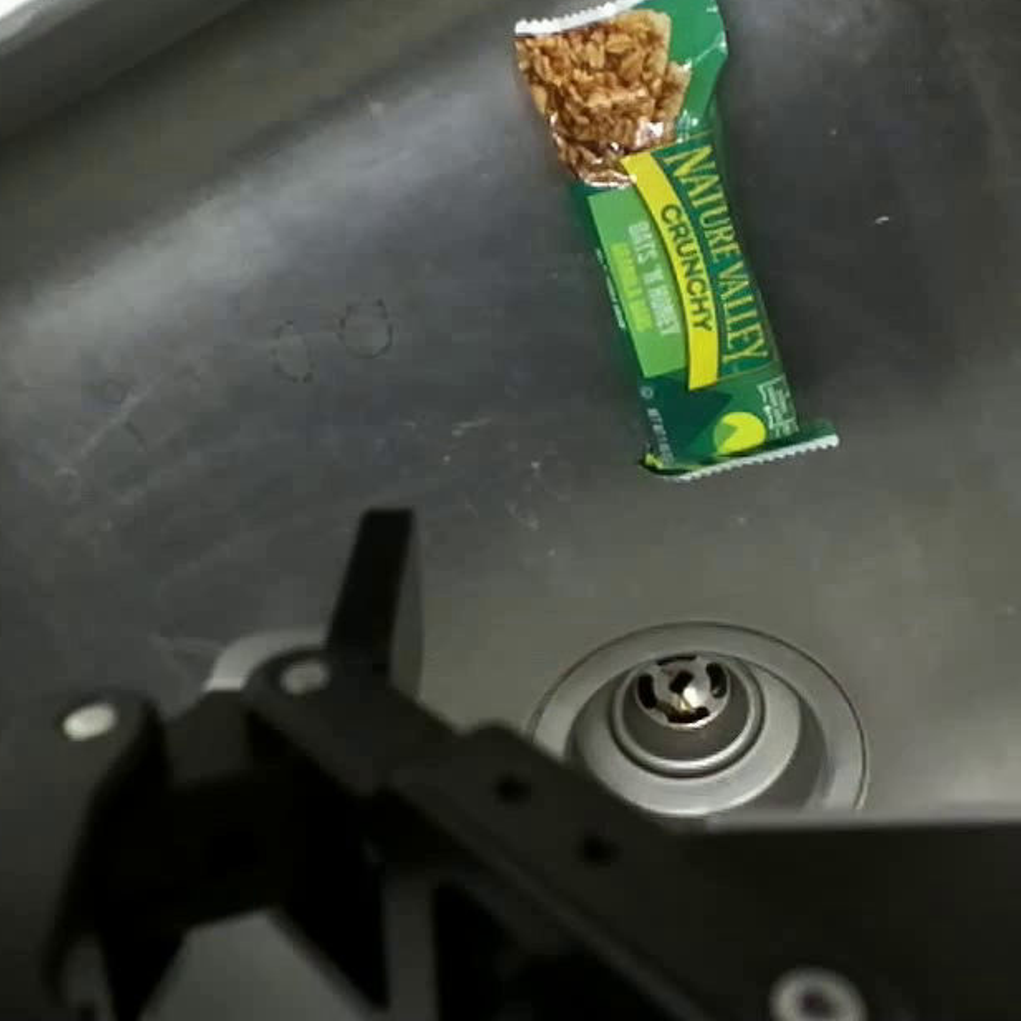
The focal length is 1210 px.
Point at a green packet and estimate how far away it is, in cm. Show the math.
Position in the image: (626, 58)
Opposite edges: (608, 4), (752, 463)
Size in pixels = √((752 - 608)² + (463 - 4)²) = 481 px
Actual size ≈ 13.7 cm
Distance = focal length × actual size / size in pixels = 1210 × 13.7 / 481 = 34.5 cm
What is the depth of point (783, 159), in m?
0.332
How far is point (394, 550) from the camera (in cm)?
14.3
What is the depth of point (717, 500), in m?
0.377
